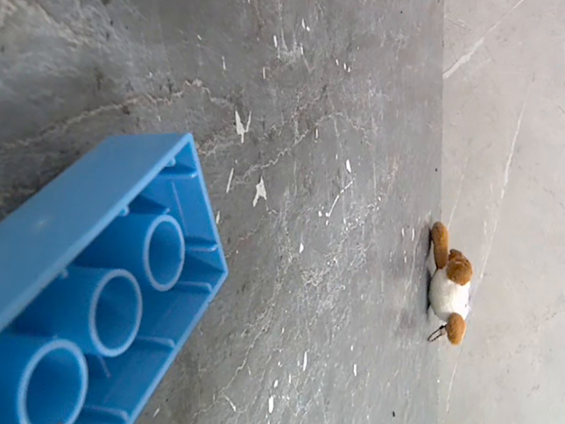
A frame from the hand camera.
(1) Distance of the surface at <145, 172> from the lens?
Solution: around 10 centimetres
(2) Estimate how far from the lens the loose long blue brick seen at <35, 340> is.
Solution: around 8 centimetres
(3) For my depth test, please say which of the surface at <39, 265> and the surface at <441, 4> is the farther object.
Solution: the surface at <441, 4>
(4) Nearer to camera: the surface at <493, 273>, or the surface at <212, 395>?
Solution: the surface at <212, 395>
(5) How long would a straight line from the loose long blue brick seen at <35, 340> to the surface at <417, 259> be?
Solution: around 47 centimetres
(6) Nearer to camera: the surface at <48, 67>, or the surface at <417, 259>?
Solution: the surface at <48, 67>
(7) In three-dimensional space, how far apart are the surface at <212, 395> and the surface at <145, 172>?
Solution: around 9 centimetres
